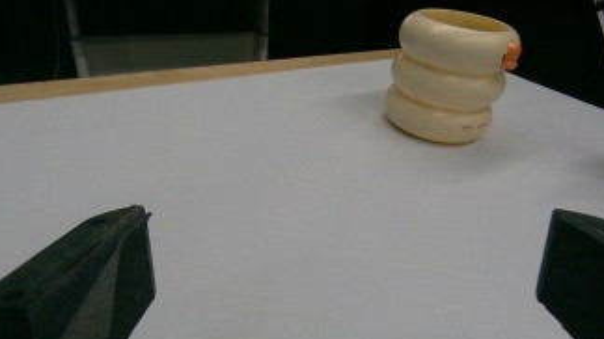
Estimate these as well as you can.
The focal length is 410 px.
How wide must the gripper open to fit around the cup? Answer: I'd estimate 3.9 inches.
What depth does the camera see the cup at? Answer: Around 12.7 inches.
